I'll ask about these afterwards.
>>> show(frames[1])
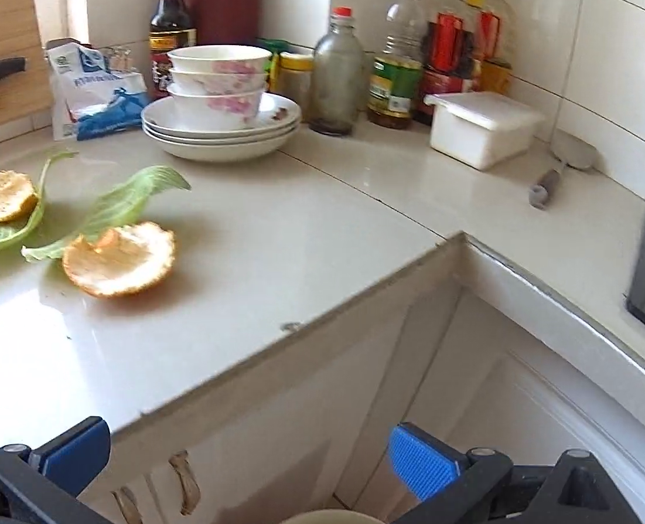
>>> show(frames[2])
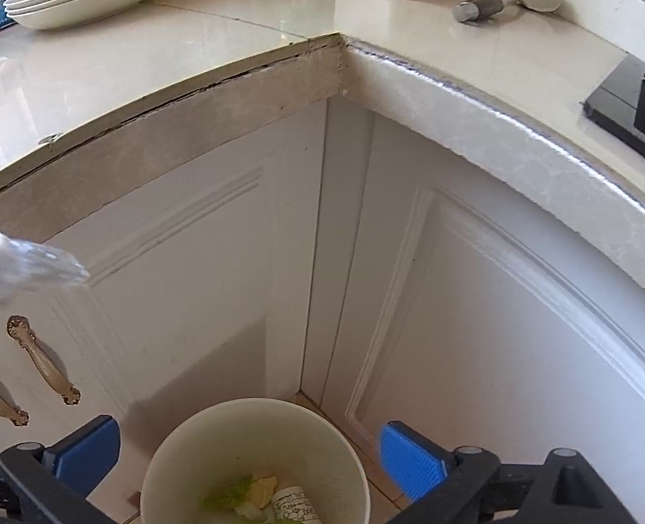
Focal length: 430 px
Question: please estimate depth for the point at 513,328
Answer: Around 39.3 cm.

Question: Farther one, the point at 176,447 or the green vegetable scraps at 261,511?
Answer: The green vegetable scraps at 261,511 sits farther back.

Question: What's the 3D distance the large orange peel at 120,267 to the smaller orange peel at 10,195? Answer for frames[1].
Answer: 20.2 cm

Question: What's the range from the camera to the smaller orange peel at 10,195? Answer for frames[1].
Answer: Depth: 35.4 cm.

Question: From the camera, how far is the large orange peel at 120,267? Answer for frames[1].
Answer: The depth is 27.6 cm.

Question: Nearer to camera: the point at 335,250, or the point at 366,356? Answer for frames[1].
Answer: It's the point at 335,250.

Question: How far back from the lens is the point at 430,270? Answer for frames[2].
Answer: The point at 430,270 sits about 44.9 cm away.

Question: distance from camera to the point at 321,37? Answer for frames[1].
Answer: I'd say 52.7 cm.

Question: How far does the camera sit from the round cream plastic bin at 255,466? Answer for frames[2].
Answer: The depth is 60.6 cm.

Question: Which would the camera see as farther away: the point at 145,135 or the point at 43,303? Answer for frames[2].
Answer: That's the point at 43,303.

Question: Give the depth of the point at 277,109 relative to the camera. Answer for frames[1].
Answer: It's roughly 52.3 cm from the lens.

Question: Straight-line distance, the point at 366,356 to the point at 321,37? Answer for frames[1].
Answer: Somewhere around 41.8 cm.

